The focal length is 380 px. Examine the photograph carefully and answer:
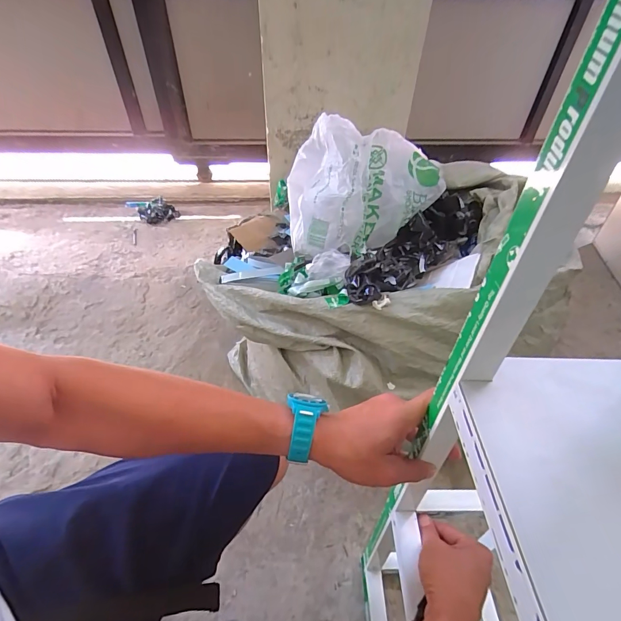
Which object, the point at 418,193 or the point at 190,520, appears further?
the point at 418,193

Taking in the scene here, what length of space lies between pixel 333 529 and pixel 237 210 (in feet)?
4.432

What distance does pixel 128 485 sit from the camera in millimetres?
414

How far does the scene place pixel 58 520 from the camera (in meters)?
0.383

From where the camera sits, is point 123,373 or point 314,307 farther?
point 314,307

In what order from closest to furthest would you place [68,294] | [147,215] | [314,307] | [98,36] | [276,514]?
[314,307] < [276,514] < [68,294] < [147,215] < [98,36]

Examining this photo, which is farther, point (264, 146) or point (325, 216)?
point (264, 146)

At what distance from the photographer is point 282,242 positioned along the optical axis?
2.932ft

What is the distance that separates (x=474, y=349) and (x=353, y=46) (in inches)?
33.55

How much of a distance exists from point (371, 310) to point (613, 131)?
462 millimetres

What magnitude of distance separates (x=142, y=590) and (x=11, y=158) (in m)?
2.627

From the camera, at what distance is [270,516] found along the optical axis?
2.379 feet

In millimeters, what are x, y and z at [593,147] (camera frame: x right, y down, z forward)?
(128, -74, 172)

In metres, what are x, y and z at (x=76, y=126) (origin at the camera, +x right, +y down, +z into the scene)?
(-1.253, -0.985, 2.039)

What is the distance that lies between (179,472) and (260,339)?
1.135 ft

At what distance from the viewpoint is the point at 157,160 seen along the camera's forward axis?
201.4 centimetres

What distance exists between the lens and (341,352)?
65.7 cm

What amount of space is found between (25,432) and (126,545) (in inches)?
6.41

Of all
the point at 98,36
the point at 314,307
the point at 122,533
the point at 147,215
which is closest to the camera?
the point at 122,533

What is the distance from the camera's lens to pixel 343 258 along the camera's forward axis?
676mm

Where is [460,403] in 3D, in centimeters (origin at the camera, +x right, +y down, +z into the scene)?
(11.4, 7.0, 28.8)

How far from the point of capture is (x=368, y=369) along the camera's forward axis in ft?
2.055

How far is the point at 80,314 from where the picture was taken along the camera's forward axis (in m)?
1.139
